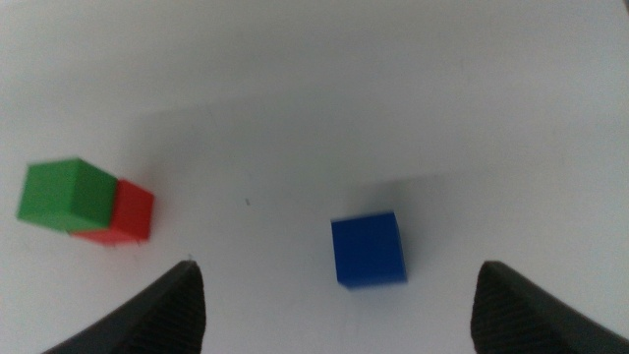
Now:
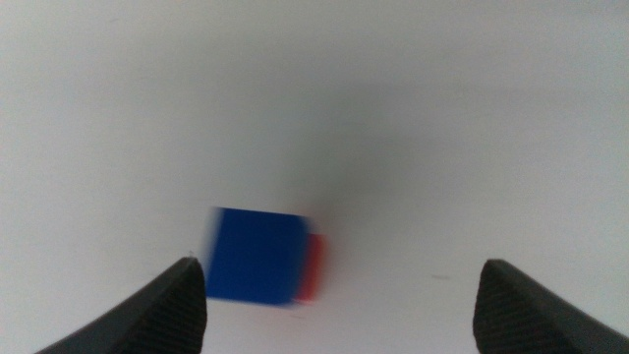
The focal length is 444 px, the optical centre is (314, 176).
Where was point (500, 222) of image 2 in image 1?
[310, 141]
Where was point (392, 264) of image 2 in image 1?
[224, 190]
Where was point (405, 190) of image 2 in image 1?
[233, 131]
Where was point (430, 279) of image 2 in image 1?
[254, 197]
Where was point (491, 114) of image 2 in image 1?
[301, 59]
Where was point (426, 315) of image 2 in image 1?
[251, 226]
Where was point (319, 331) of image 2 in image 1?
[166, 254]
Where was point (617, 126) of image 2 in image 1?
[404, 46]
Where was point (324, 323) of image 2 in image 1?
[170, 246]
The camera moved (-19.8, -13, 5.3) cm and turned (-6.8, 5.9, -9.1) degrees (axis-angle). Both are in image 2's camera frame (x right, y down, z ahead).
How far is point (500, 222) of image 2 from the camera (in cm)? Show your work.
Same point in image 1: (310, 141)
Lens distortion: small
With the camera's turn undone = (310, 141) rotated by (6.8, -5.9, 9.1) degrees = (274, 83)
Shift in x = 274 - 500 = -226 px
Pixels from centre = 274 - 314 = -40 px
Depth = (focal length * move right - pixels from centre * move ahead) / shift = (444 * (-19.8) - (-40) * 5.3) / (-226) = (-8791.2 - (-212)) / (-226) = -8579.2 / (-226) = 38.0 cm
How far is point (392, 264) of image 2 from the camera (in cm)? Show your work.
Same point in image 1: (224, 190)
Lens distortion: small
With the camera's turn undone = (224, 190) rotated by (6.8, -5.9, 9.1) degrees = (178, 118)
Shift in x = 178 - 392 = -214 px
Pixels from centre = 178 - 314 = -136 px
Depth = (focal length * move right - pixels from centre * move ahead) / shift = (444 * (-19.8) - (-136) * 5.3) / (-214) = (-8791.2 - (-720.8)) / (-214) = -8070.4 / (-214) = 37.7 cm
